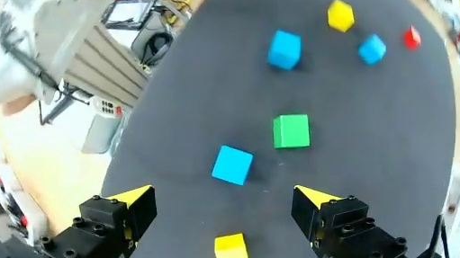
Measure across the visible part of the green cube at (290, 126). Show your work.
Actual size ≈ 3.1 cm
Opposite edges: (290, 114), (292, 147)
Size in the image = √((292 - 290)² + (147 - 114)²) = 33 px
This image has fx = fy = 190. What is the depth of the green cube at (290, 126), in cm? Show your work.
Depth = focal length · actual size / size in the image = 190 · 3.1 / 33 = 17.8 cm
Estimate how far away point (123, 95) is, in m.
0.573
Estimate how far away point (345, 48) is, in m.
0.221
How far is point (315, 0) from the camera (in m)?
0.234
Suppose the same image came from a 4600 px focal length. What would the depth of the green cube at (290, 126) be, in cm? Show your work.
Depth = focal length · actual size / size in the image = 4600 · 3.1 / 33 = 432.1 cm
